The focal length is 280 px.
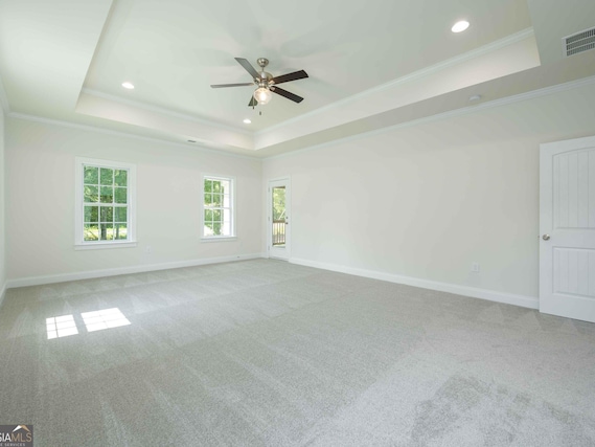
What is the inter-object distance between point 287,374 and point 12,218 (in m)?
4.99

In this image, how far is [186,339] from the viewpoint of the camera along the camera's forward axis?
102 inches

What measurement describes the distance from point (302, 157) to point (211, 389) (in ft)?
17.5

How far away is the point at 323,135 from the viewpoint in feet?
17.3

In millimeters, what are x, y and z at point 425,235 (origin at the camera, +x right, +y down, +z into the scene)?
(2032, 181, 4438)

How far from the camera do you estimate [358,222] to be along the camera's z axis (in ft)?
17.6

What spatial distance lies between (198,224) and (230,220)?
0.90 metres

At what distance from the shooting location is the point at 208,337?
2.63 metres

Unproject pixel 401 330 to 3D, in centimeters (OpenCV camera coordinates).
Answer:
(104, 107, 280)

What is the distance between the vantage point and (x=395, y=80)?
3.86m

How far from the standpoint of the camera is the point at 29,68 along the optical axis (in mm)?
3088

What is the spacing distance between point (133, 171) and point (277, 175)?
10.3ft

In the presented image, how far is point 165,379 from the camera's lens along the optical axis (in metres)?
1.95

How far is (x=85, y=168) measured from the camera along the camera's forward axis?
16.5ft

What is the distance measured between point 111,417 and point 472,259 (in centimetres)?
429

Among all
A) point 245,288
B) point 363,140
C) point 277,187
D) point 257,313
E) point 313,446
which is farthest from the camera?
point 277,187

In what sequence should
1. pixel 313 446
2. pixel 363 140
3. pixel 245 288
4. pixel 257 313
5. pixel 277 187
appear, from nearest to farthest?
pixel 313 446 → pixel 257 313 → pixel 245 288 → pixel 363 140 → pixel 277 187

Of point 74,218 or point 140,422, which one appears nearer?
point 140,422

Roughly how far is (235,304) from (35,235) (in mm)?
3606

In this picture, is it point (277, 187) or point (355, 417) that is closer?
point (355, 417)

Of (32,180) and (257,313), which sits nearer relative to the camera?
(257,313)

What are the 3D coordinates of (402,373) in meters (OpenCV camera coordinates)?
(0.76, 1.08, 2.03)

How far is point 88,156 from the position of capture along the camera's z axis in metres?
4.96
